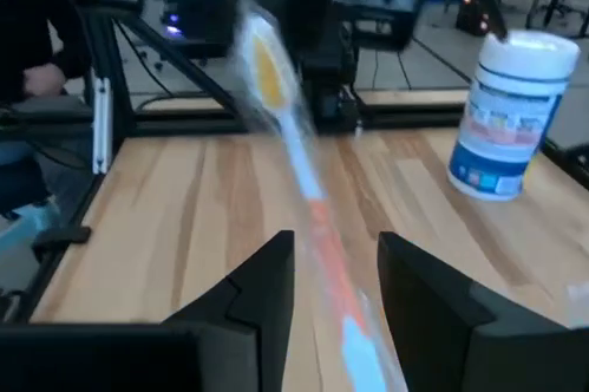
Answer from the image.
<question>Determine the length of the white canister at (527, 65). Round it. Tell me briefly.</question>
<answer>Roughly 9 inches at its longest.</answer>
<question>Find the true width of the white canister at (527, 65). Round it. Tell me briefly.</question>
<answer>About 4 inches, judging by the image.</answer>
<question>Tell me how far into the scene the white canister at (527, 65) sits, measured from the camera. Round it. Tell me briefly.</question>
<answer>Around 18 inches.</answer>
